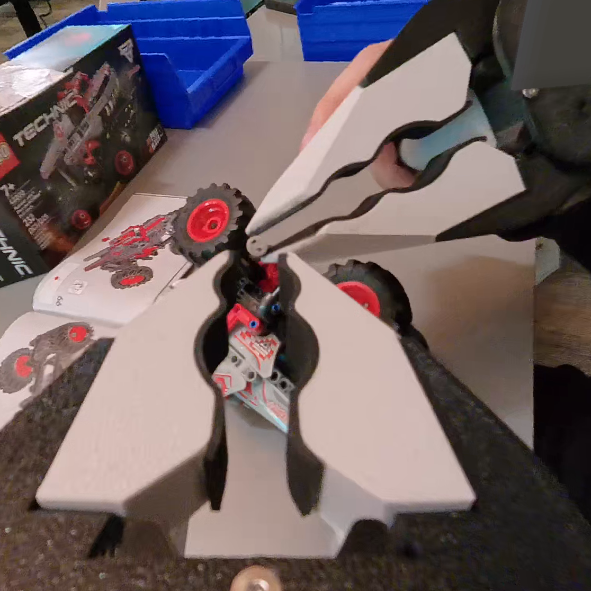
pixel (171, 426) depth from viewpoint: 2.9 inches
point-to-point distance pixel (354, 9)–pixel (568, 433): 24.6 inches
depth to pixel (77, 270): 15.3 inches
